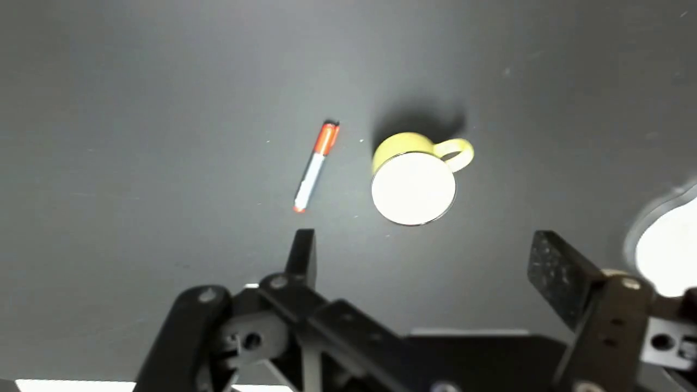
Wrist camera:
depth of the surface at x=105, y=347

Approximately 0.70 metres

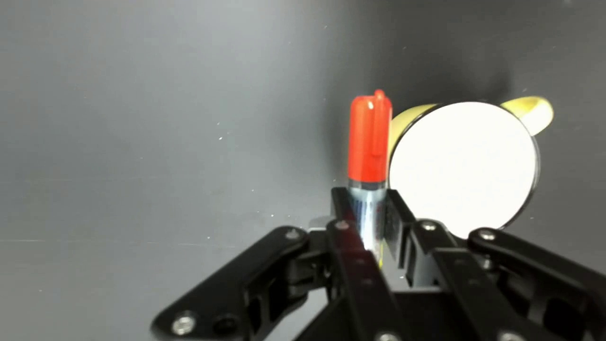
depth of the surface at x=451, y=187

Approximately 0.23 metres

